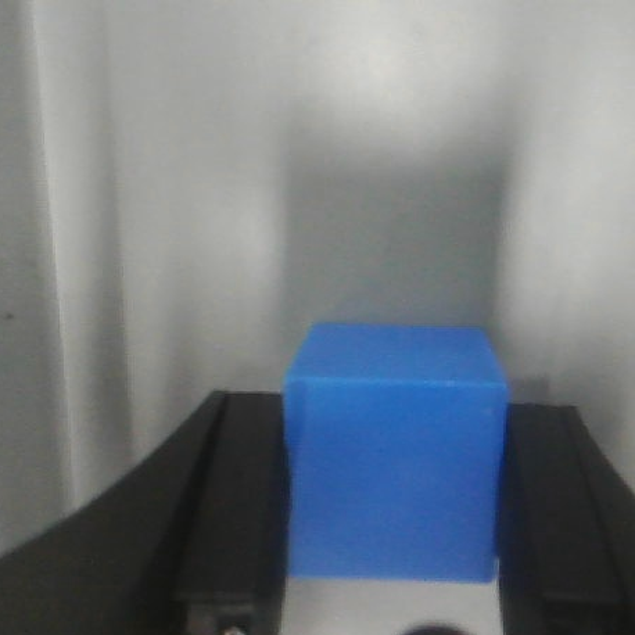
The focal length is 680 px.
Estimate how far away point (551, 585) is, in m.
0.08
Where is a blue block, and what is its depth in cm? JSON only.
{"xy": [395, 408], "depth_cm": 10.8}
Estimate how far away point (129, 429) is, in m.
0.15
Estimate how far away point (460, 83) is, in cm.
13.1
